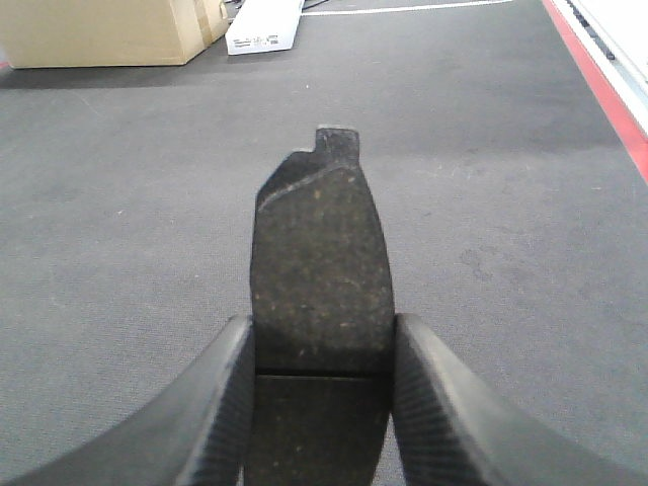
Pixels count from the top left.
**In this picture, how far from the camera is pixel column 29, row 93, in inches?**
40.0 in.

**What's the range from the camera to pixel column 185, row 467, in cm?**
6.4 cm.

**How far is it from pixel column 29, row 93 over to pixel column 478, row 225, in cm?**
94.2 cm.

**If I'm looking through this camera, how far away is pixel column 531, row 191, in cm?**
55.2 cm.

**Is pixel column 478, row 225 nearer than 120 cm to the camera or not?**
Yes.

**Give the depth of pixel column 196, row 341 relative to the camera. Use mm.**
431 mm.

